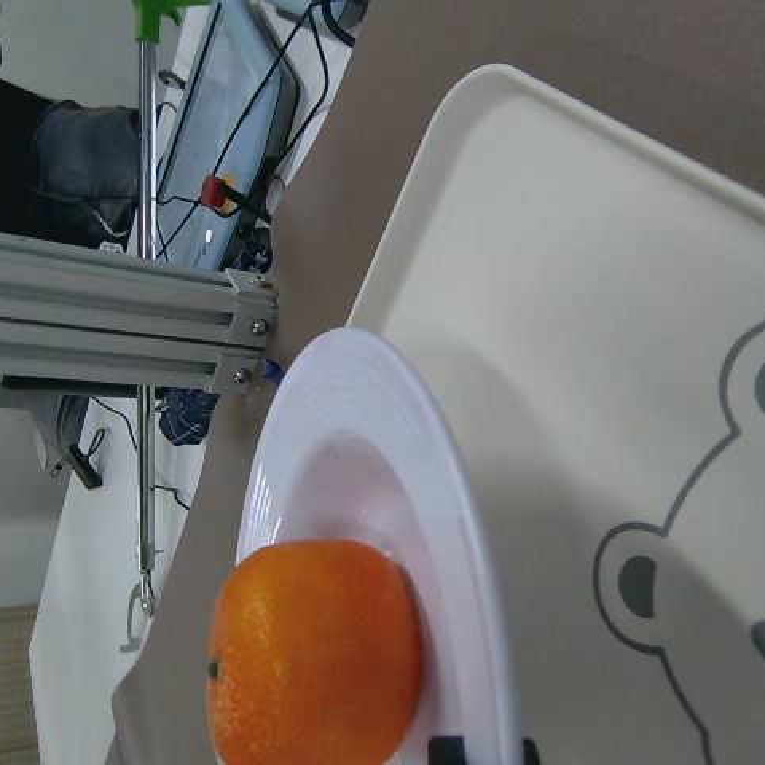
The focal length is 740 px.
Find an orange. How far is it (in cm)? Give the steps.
Pixel: (314, 628)
Edge pixels: (211, 652), (419, 652)
Size in the image = 419 - 211 = 208 px
Physical size ≈ 5.3 cm
Depth = focal length * physical size / size in the image = 740 * 5.3 / 208 = 18.9 cm
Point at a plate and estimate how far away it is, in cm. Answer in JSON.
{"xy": [357, 461], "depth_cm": 22.3}
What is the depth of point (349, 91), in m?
0.37
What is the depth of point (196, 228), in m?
0.77
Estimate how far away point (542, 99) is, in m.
0.25
